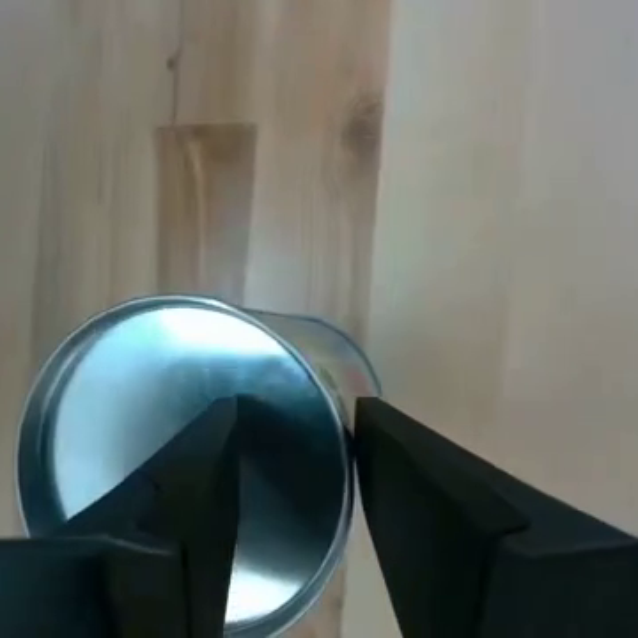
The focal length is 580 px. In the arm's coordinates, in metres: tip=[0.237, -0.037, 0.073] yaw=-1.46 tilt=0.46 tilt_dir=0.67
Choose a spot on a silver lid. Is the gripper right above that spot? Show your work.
Silver lid: at (172, 353)
Going straight down, the gripper lands at: (296, 424)
Error right in the picture ~ -0.022 m
Error up in the picture ~ 0.013 m
Picture right, in the arm's axes = (cos(yaw), sin(yaw)) = (cos(-1.46), sin(-1.46)) = (0.111, -0.994)
Picture up, in the arm's axes = (-sin(yaw), cos(yaw)) = (0.994, 0.111)
Move = error right * picture right + error up * picture up = -0.022 * (0.111, -0.994) + 0.013 * (0.994, 0.111) = (0.010, 0.023) m
Goal = tip + move = (0.237, -0.037) + (0.010, 0.023) = (0.247, -0.014) m
Length of the move = sqrt(0.010**2 + 0.023**2) = 0.025 m
Lined up (within 0.02 m)? 0.025 >= 0.02, so no
